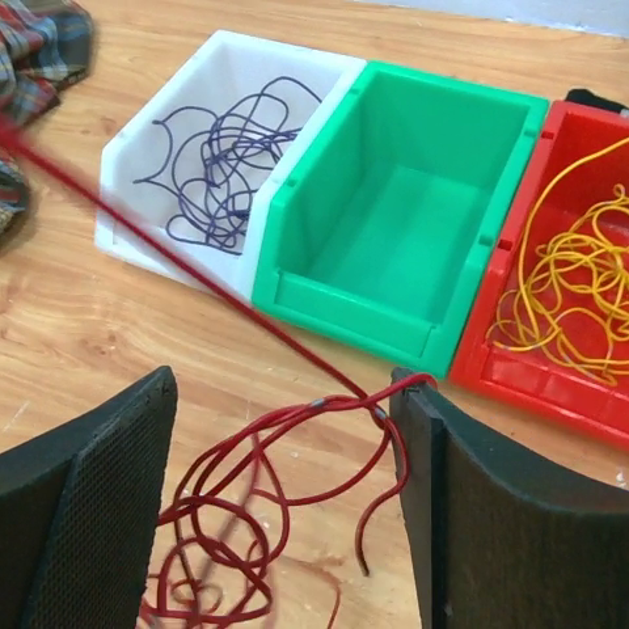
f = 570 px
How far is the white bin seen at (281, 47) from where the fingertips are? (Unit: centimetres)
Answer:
roughly 32.0 cm
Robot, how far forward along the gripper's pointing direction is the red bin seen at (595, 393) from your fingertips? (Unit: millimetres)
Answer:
roughly 65 mm
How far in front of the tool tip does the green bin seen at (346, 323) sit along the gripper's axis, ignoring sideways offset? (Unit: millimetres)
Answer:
roughly 117 mm
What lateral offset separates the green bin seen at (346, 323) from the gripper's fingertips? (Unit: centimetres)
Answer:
2.8 cm to the right
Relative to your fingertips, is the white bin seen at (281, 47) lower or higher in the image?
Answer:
higher
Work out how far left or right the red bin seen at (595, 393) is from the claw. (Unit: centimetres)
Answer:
14.7 cm to the right
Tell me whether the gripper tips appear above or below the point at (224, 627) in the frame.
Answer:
above
